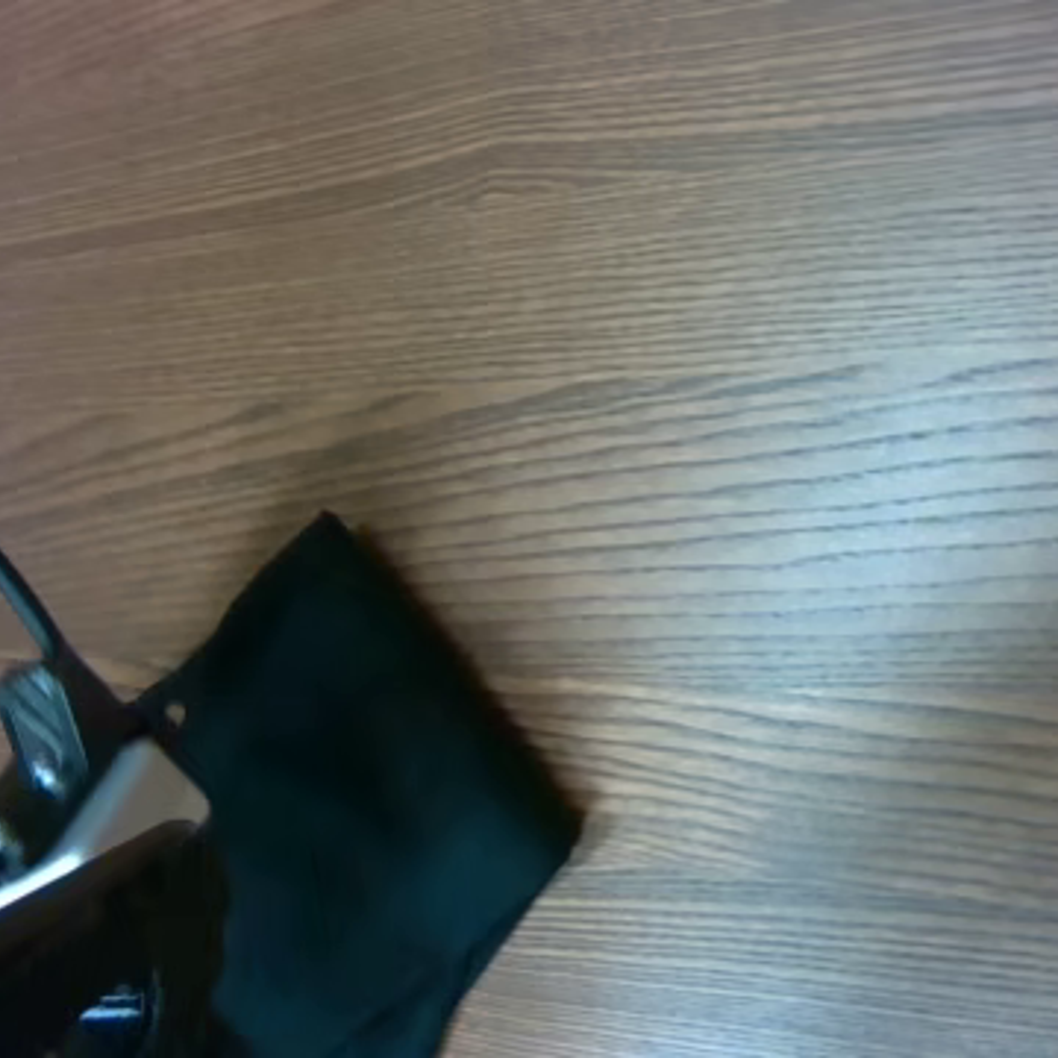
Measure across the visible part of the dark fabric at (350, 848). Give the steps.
True size ≈ 18.8 cm
Endpoints: (195, 658), (464, 988)
Size in pixels = sqrt((464 - 195)^2 + (988 - 658)^2) = 426 px
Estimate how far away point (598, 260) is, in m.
0.383
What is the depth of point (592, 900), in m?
0.382
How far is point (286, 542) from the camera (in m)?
0.432
